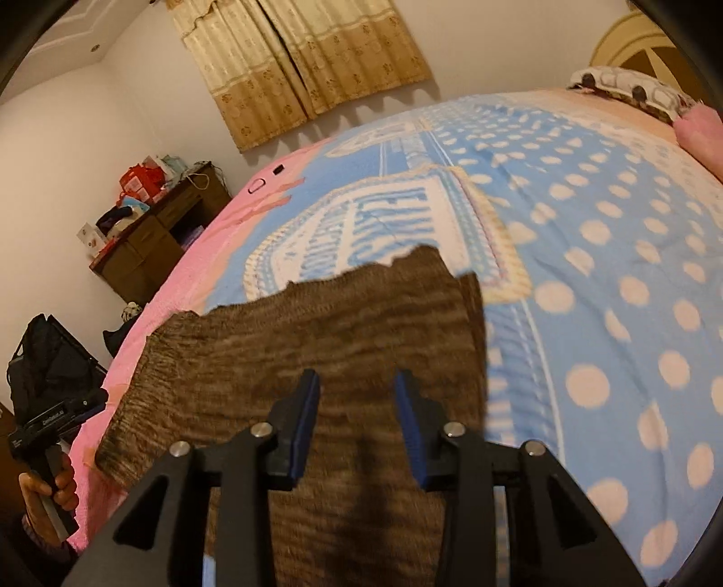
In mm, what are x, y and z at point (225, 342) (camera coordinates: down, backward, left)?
(36, -270, 133)

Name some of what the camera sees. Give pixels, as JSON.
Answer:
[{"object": "pillow", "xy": [633, 90]}]

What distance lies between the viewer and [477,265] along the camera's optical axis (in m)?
0.217

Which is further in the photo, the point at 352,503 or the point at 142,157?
the point at 142,157

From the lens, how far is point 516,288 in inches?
7.29

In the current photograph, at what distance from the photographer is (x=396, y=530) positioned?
0.319 feet

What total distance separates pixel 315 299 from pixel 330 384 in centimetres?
9.1

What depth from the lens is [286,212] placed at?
501 mm

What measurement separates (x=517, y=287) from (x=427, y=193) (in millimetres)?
205

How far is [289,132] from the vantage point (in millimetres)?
1777

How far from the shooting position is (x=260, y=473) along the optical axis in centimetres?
6.0

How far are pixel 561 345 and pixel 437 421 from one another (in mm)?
122

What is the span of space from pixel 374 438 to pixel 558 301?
6.21 inches

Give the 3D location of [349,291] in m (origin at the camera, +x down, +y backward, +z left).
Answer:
(-0.014, -0.229, 0.002)

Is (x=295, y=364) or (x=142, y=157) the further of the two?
(x=142, y=157)

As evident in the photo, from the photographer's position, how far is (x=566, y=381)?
12.4 cm

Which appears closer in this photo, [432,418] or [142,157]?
[432,418]

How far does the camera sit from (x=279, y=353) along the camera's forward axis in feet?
0.731
